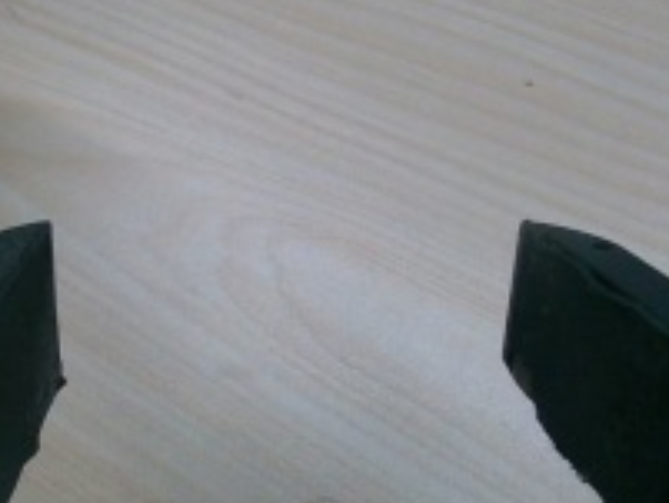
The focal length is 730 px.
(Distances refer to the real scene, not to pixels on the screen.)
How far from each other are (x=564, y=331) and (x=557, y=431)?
13 millimetres

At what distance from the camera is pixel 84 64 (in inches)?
8.58

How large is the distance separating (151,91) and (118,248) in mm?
57

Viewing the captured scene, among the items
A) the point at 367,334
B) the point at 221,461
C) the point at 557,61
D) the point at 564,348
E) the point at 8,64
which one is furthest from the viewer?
the point at 557,61

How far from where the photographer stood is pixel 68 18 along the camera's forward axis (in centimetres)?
22.9

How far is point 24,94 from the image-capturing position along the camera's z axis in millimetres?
209

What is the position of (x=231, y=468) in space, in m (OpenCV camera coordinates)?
(-0.023, 0.047, 0.158)

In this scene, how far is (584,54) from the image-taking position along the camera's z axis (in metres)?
0.243

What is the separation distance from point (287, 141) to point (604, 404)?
0.456ft

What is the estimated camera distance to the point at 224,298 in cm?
18.0

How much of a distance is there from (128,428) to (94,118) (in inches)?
3.77

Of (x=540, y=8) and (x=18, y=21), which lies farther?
(x=540, y=8)

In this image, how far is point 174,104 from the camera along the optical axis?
0.699ft

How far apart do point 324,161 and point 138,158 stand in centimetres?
5.3

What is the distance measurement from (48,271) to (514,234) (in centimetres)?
13.9

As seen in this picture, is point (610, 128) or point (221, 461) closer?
point (221, 461)

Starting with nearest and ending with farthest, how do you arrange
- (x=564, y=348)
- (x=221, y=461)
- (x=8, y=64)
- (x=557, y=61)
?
1. (x=564, y=348)
2. (x=221, y=461)
3. (x=8, y=64)
4. (x=557, y=61)

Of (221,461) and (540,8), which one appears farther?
(540,8)

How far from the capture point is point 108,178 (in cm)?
19.6

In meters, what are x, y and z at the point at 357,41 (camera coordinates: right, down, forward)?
(0.007, -0.068, 0.236)

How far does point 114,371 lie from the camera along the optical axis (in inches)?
6.53

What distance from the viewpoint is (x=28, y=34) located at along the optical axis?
0.731 ft

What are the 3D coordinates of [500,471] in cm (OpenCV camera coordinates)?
(3.5, 4.7, 16.6)
